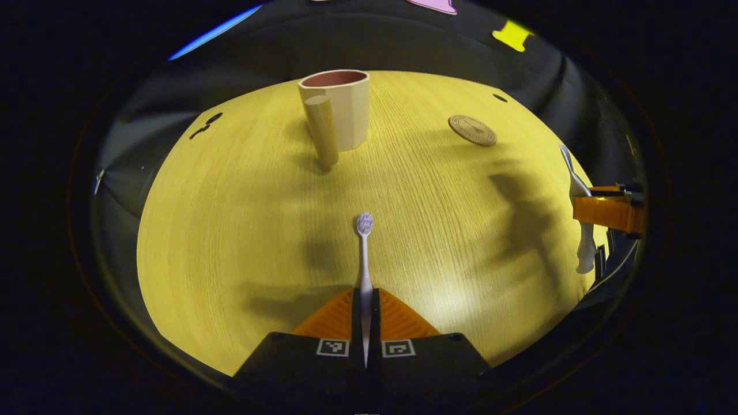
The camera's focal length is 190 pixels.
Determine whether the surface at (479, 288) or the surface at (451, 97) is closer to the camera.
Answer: surface at (479, 288)
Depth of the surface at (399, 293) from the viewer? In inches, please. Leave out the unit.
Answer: 5.4
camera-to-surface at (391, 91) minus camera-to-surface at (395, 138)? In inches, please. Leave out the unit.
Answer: 3.1
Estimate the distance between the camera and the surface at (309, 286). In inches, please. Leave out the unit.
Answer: 5.4
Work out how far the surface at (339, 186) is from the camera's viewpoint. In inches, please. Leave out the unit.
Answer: 7.3
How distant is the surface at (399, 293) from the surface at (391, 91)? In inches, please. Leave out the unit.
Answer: 15.6
